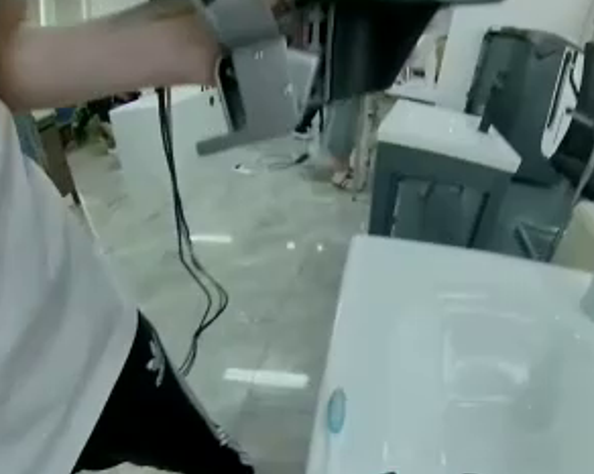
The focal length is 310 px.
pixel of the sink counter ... x=452, y=324
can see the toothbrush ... false
